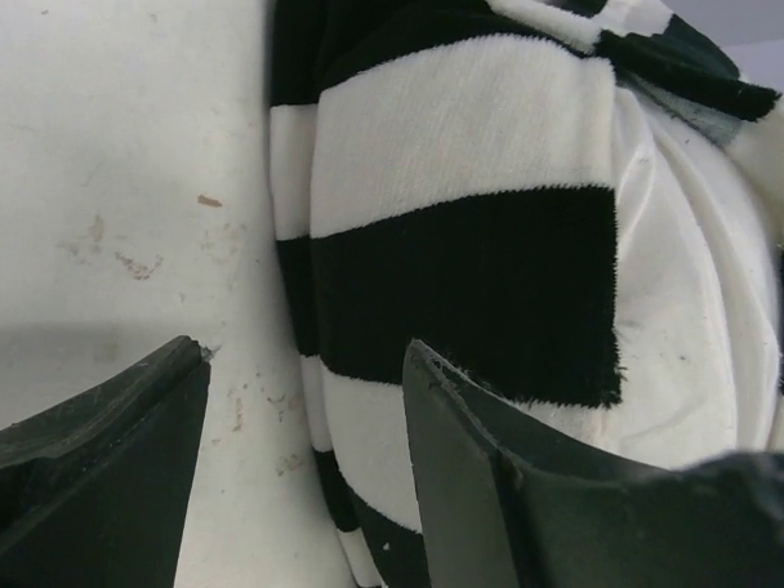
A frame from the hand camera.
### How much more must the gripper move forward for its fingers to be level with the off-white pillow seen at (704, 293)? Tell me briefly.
44 millimetres in the pointing direction.

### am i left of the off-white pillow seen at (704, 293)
Yes.

